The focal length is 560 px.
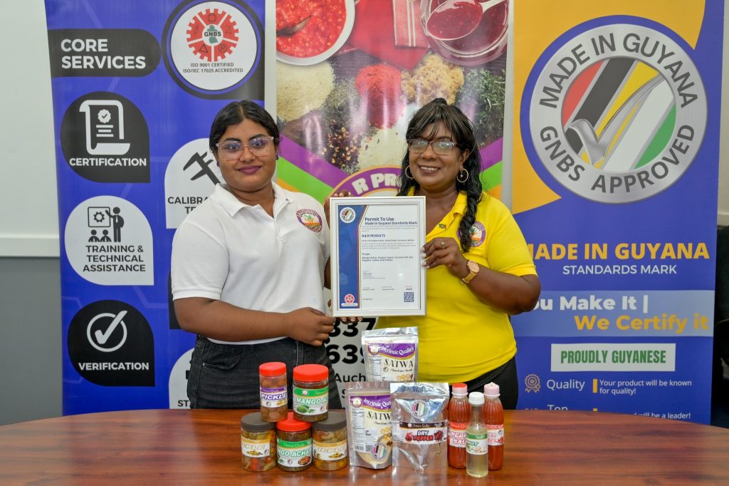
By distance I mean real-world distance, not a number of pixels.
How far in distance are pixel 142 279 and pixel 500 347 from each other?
2.09m

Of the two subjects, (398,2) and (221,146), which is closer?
(221,146)

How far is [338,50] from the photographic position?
3.04 m

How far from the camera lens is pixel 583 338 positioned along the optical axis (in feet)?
10.4

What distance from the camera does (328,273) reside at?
7.47 feet

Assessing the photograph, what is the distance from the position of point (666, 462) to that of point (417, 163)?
49.4 inches

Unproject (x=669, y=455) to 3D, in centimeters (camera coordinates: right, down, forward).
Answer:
(82, 57, 149)

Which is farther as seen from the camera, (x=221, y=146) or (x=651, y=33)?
(x=651, y=33)

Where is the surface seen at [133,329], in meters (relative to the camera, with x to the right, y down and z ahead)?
(-1.32, 0.49, 3.18)

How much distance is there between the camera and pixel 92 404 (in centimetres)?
321

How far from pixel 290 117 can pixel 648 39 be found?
6.54ft

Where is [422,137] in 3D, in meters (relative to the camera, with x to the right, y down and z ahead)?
(0.22, -0.40, 2.11)

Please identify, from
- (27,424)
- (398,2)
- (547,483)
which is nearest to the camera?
(547,483)

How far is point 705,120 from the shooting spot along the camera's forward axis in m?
3.01

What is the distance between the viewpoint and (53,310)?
3.49 metres

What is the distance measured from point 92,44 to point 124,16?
236mm

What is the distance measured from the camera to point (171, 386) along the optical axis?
3.19 meters

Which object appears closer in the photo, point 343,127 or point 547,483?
point 547,483

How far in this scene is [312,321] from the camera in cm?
192

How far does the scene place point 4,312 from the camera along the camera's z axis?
347cm

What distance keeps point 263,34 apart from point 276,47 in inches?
3.9

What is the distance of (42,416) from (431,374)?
284 centimetres

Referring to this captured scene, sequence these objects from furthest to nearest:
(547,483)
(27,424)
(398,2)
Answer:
(398,2), (27,424), (547,483)
